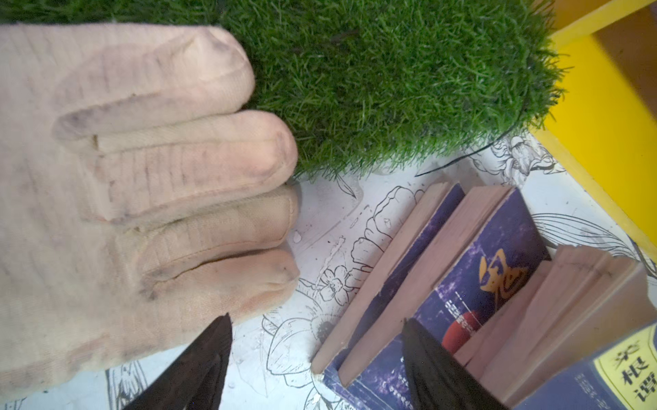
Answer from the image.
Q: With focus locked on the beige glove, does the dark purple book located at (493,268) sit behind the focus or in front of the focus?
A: behind the focus
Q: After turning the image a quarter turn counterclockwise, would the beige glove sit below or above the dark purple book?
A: below
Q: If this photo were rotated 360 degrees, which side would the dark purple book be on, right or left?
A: right
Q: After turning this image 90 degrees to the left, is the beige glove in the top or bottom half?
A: bottom
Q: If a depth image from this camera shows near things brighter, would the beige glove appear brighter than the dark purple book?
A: yes
